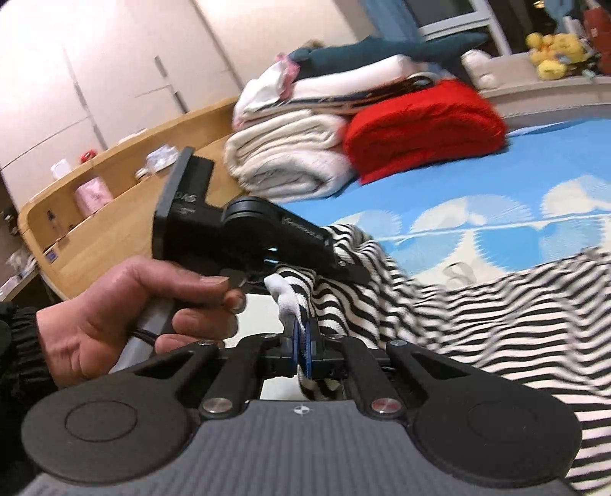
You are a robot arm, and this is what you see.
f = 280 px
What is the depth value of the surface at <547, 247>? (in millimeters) 355
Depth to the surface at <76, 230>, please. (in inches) 32.2
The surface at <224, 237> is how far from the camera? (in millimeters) 178
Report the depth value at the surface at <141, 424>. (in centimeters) 4.3
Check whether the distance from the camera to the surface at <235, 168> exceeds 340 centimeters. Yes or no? no
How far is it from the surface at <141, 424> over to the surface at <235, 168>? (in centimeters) 142.0
